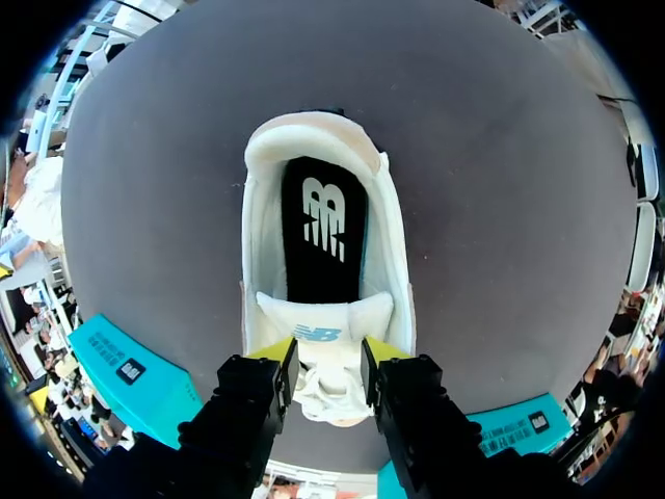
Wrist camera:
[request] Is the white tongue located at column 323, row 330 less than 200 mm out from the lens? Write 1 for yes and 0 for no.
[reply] 1
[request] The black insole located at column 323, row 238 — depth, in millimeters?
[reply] 153 mm
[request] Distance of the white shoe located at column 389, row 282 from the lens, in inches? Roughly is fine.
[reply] 4 in
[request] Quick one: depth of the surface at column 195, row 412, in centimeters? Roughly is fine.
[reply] 28 cm
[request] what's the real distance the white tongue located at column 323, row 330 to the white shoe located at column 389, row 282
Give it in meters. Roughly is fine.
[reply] 0.04 m
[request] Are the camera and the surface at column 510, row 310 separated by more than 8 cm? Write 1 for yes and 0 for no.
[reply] 1
